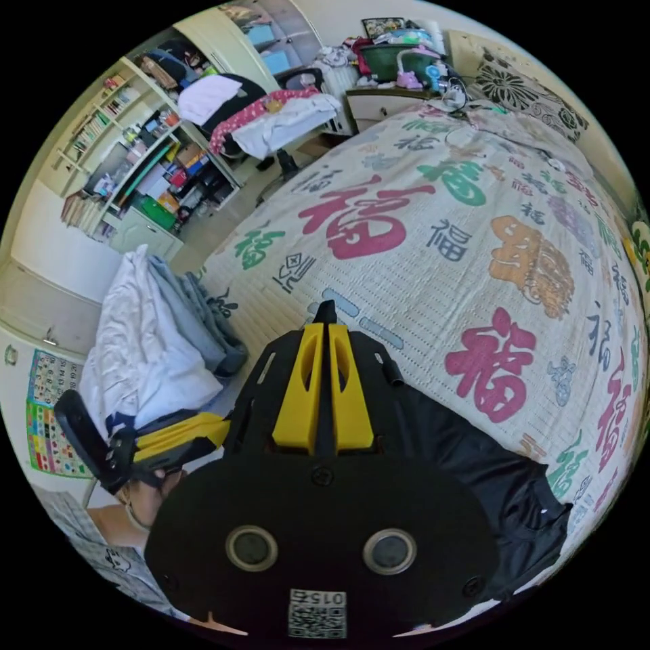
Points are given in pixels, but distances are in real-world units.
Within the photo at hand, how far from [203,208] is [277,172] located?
32.01 inches

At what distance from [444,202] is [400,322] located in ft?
0.64

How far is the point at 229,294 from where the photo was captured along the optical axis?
266 millimetres

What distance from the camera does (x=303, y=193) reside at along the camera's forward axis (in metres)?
0.29

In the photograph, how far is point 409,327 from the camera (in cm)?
17.6

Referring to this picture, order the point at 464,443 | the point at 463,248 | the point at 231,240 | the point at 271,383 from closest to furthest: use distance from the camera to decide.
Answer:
1. the point at 271,383
2. the point at 464,443
3. the point at 463,248
4. the point at 231,240

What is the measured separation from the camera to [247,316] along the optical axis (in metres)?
0.24

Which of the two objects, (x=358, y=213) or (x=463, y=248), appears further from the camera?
(x=358, y=213)

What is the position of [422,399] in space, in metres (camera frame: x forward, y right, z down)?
(0.153, 0.089, 0.065)

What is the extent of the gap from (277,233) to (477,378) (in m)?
0.32

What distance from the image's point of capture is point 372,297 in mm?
194

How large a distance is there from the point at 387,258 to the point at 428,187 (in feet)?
0.51

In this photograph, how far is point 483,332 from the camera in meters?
0.15

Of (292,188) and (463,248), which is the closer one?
(463,248)

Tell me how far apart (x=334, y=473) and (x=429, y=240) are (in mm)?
241

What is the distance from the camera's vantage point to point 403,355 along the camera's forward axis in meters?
0.17

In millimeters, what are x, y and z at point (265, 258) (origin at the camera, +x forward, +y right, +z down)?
(262, -88, -103)

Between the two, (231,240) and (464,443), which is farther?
(231,240)

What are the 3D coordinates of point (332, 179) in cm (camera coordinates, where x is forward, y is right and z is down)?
(28.7, 1.5, -27.5)

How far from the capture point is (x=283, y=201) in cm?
30.6

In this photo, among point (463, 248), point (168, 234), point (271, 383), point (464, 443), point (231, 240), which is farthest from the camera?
point (168, 234)

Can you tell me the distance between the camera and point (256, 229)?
29.6 cm

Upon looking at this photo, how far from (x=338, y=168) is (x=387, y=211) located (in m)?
0.18
